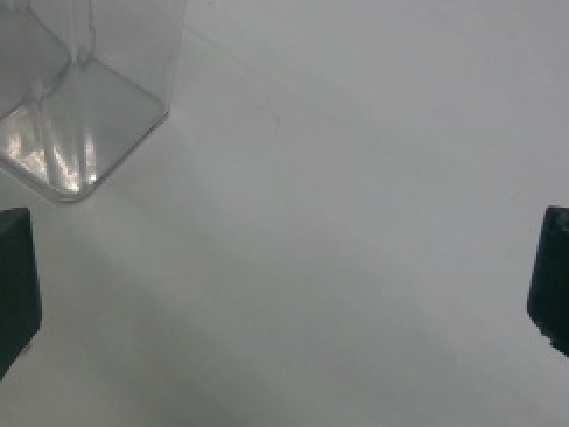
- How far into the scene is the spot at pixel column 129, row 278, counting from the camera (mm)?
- ~158 mm
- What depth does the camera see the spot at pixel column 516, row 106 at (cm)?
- ~25.4 cm
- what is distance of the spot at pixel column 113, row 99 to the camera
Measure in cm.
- ~14.2 cm
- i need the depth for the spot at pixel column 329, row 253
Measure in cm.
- ~18.4 cm
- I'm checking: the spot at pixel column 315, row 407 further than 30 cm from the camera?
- no
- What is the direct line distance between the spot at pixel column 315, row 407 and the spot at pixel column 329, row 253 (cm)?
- ~5.3 cm
